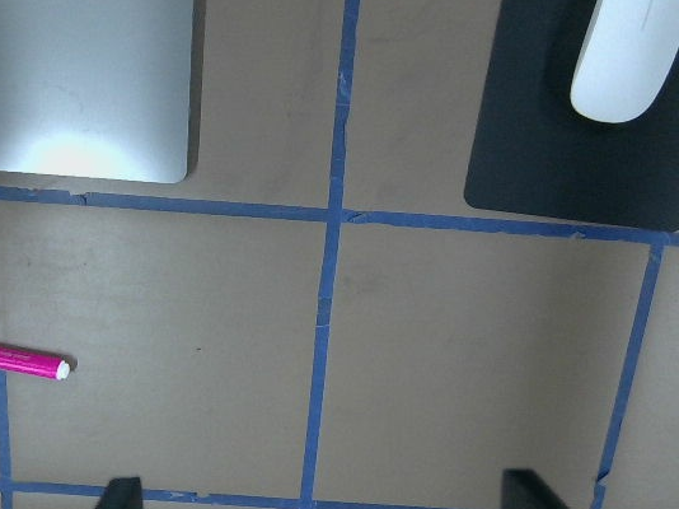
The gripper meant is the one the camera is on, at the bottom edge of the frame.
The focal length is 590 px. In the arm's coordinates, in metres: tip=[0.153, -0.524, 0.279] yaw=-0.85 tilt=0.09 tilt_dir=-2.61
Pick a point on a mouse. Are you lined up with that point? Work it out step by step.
Mouse: at (630, 47)
Spot straight below the gripper: (298, 281)
Offset right in the picture ≈ 0.219 m
Offset up in the picture ≈ 0.158 m
Picture right, in the arm's axes = (cos(yaw), sin(yaw)) = (cos(-0.85), sin(-0.85)) = (0.660, -0.751)
Picture up, in the arm's axes = (-sin(yaw), cos(yaw)) = (0.751, 0.660)
Move = offset right × picture right + offset up × picture up = 0.219 × (0.660, -0.751) + 0.158 × (0.751, 0.660) = (0.263, -0.060) m
Goal = tip + move = (0.153, -0.524) + (0.263, -0.060) = (0.416, -0.584) m
Length of the move = √(0.263² + (-0.060)²) = 0.270 m
Lined up (within 0.02 m)? 0.270 ≥ 0.02, so no
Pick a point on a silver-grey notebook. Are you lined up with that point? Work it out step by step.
Silver-grey notebook: at (36, 70)
Spot straight below the gripper: (298, 281)
Offset right in the picture ≈ -0.174 m
Offset up in the picture ≈ 0.152 m
Picture right, in the arm's axes = (cos(yaw), sin(yaw)) = (cos(-0.85), sin(-0.85)) = (0.660, -0.751)
Picture up, in the arm's axes = (-sin(yaw), cos(yaw)) = (0.751, 0.660)
Move = offset right × picture right + offset up × picture up = -0.174 × (0.660, -0.751) + 0.152 × (0.751, 0.660) = (-0.001, 0.231) m
Goal = tip + move = (0.153, -0.524) + (-0.001, 0.231) = (0.152, -0.293) m
Length of the move = √((-0.001)² + 0.231²) = 0.231 m
Lined up (within 0.02 m)? 0.231 ≥ 0.02, so no
